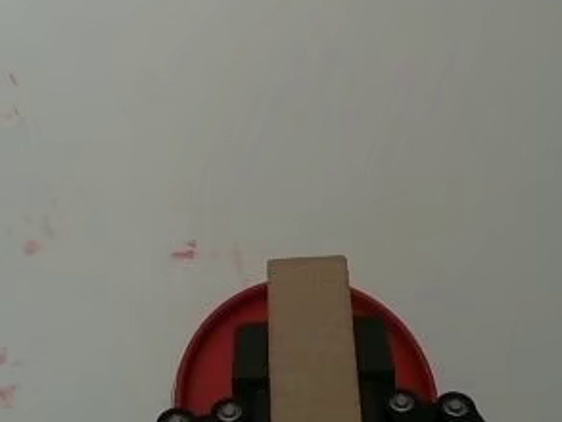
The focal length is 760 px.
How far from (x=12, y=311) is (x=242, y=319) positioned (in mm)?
65

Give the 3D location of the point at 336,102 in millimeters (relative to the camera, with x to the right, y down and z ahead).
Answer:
(20, -39, 266)

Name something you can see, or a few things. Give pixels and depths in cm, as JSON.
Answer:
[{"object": "stamp", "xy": [311, 323], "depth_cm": 15.3}]

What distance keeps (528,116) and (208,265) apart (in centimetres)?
12.9

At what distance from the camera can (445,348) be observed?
216 millimetres

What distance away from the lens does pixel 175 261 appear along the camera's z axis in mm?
225

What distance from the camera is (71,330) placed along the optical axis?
0.688ft

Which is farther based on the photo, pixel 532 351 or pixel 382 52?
pixel 382 52

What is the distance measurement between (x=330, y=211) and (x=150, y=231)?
0.06 metres

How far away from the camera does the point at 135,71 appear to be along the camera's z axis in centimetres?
26.6

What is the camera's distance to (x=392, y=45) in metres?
0.28

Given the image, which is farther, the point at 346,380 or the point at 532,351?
the point at 532,351

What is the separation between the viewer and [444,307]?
8.80 inches

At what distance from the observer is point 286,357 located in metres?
0.15

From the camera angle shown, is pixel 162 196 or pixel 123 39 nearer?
pixel 162 196

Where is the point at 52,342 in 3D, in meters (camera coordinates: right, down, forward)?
(-0.062, 0.035, 0.207)

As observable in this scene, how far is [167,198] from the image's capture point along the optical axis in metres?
0.24

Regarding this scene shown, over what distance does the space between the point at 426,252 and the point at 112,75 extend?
0.12 m
